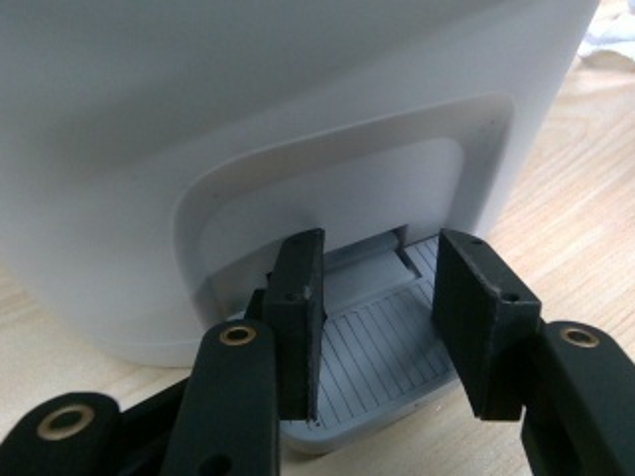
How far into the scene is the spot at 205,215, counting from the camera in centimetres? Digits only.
8

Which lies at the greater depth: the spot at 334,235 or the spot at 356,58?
spot at 334,235

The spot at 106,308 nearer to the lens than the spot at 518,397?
no

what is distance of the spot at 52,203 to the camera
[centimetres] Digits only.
7

